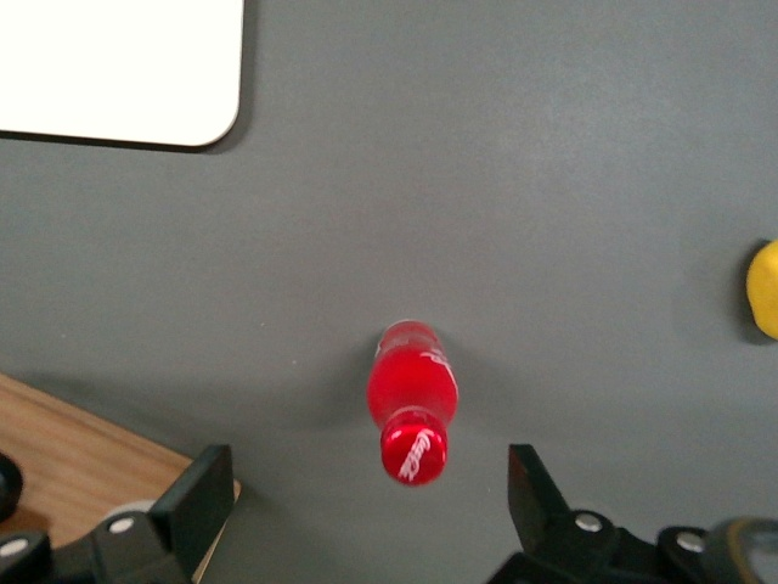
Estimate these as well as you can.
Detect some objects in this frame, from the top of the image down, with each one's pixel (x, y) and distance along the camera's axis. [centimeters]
white tray: [168, 72]; 34.4 cm
red bottle: [412, 393]; 22.6 cm
wooden board: [77, 465]; 31.2 cm

